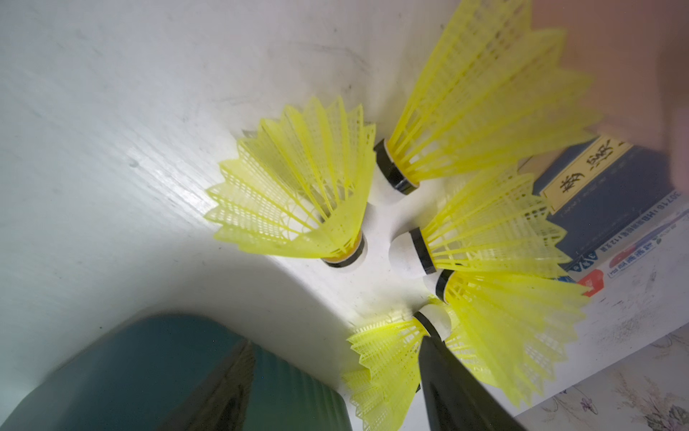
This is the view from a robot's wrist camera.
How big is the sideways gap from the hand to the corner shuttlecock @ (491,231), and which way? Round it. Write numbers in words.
right by seven centimetres

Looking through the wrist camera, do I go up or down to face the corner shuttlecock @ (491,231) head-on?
up

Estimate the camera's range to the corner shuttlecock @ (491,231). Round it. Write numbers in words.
twelve centimetres

